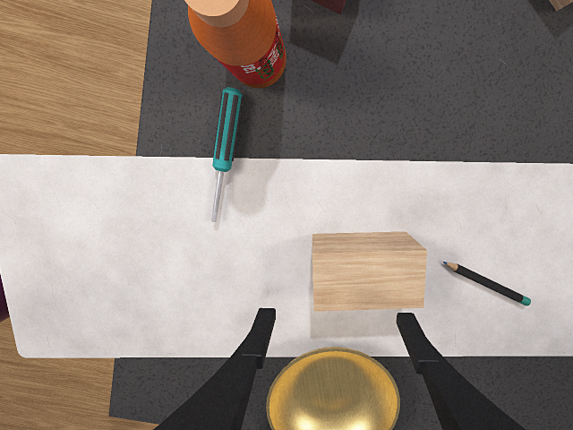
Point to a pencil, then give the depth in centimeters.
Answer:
(489, 283), 27.1 centimeters

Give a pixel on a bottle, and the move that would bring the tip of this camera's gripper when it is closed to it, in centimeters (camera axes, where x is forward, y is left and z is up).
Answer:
(241,38), offset (0.8, 5.1, 14.9)

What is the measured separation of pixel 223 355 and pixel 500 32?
0.39m

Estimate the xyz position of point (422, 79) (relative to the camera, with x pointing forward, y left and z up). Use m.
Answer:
(0.247, -0.117, 0.117)

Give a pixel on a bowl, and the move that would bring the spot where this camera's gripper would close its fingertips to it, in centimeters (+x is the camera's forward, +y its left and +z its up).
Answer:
[333, 392], offset (15.6, -2.4, -13.4)

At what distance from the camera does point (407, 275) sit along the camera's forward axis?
228 millimetres

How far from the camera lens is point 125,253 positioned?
304mm

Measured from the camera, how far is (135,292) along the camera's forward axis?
0.31m

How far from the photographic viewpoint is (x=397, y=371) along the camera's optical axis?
1.011 feet

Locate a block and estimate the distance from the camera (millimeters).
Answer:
(368, 271), 230 millimeters

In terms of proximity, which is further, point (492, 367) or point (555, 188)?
point (492, 367)

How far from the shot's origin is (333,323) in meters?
0.30

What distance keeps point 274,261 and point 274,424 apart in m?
0.16

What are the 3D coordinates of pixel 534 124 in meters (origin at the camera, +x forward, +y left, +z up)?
(0.245, -0.222, 0.080)

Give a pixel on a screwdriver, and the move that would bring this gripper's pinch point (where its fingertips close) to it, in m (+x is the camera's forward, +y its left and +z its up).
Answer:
(226, 139), offset (0.098, 0.075, 0.116)

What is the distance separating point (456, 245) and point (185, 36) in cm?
30.2

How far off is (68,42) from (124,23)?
169 mm

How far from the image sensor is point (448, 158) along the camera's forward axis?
10.17 inches

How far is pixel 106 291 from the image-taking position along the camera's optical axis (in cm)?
31.4

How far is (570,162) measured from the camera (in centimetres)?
24.9
